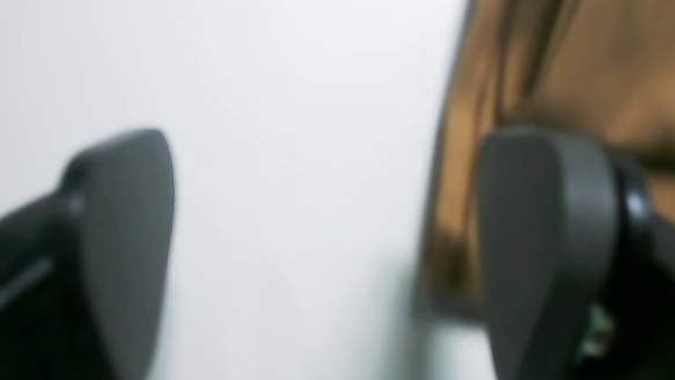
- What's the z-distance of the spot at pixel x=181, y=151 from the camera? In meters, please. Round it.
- Approximately 0.15 m.
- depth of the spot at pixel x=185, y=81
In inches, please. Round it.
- It's about 6 in away.
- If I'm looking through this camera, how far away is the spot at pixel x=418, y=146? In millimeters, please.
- Approximately 148 mm.
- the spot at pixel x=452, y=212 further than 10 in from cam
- no
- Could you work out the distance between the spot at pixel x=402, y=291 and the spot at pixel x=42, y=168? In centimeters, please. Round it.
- 9 cm
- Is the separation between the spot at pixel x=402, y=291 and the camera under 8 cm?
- no
